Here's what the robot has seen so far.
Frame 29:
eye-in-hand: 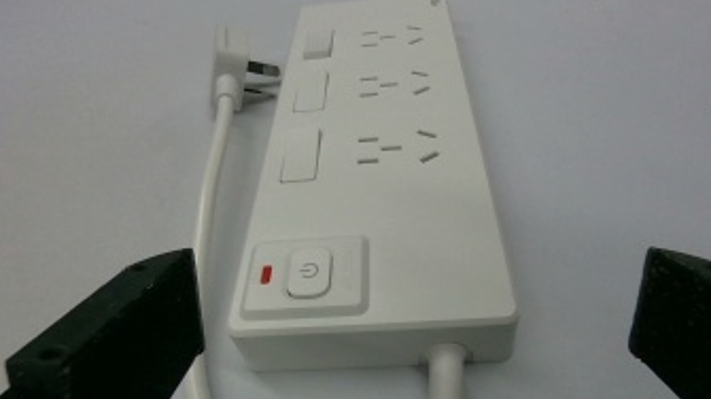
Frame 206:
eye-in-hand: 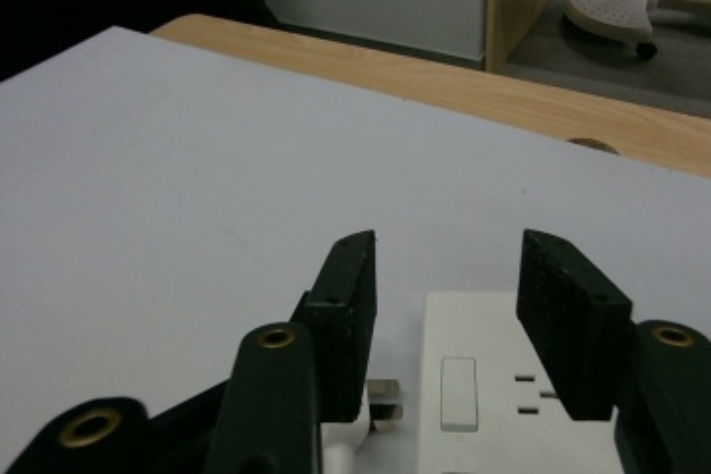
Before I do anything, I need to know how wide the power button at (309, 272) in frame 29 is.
The power button at (309, 272) in frame 29 measures 12 millimeters across.
